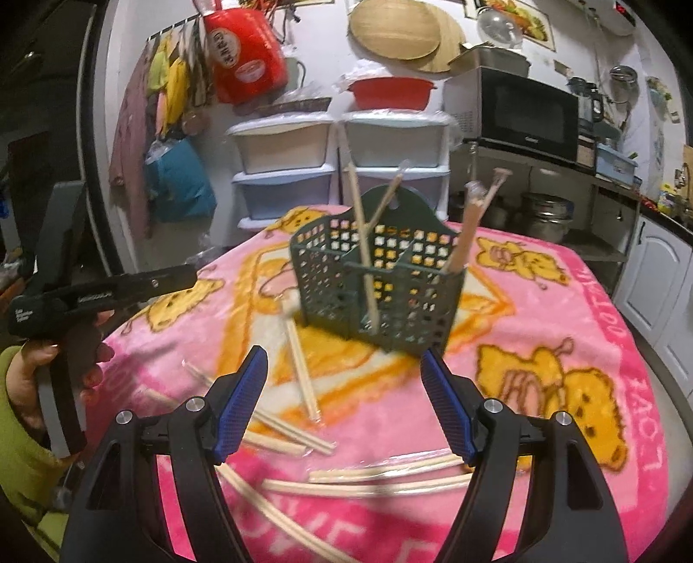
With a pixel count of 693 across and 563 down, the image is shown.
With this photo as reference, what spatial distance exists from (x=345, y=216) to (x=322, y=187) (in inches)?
22.41

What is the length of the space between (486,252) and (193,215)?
110.4cm

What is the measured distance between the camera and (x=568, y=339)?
24.2 centimetres

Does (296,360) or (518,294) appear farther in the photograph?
(518,294)

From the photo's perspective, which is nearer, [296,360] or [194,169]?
[296,360]

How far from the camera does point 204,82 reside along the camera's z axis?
788 mm

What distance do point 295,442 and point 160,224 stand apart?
130.8 cm

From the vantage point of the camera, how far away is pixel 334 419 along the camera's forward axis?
0.213 metres

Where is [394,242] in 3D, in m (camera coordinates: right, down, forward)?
(0.057, -0.048, 0.296)

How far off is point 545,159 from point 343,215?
0.828m

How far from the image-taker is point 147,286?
0.137 m

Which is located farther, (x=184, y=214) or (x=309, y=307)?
(x=184, y=214)

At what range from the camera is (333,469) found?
17.0 centimetres

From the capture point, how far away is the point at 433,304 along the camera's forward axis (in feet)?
0.760

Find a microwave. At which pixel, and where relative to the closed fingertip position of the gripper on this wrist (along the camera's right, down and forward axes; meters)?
(528, 117), offset (0.587, -0.571, 0.436)

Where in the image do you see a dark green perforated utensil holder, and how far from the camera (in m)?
(380, 282), 0.259 m

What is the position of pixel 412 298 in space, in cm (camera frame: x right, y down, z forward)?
(6.3, 1.2, 23.7)

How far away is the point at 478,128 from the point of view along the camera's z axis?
652 mm

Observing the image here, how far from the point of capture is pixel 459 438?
69 millimetres
